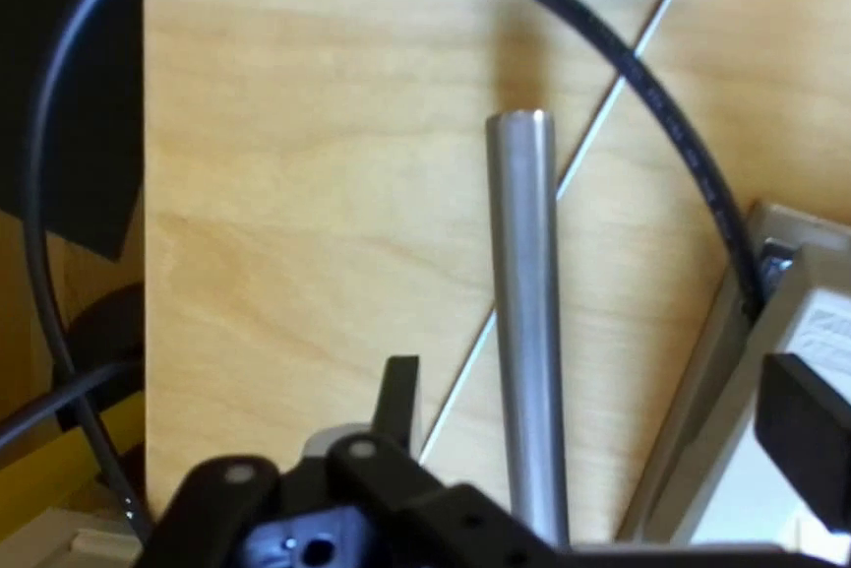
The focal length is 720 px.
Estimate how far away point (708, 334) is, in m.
0.245
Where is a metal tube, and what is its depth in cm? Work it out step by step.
Position in the image: (518, 129)
Opposite edges: (499, 331), (559, 328)
Span in pixels = √((559 − 499)² + (331 − 328)²) = 60 px
Actual span ≈ 2.0 cm
Depth = focal length × actual span / span in pixels = 720 × 2.0 / 60 = 24.0 cm
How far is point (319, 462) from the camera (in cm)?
12.0
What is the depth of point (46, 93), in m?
0.252
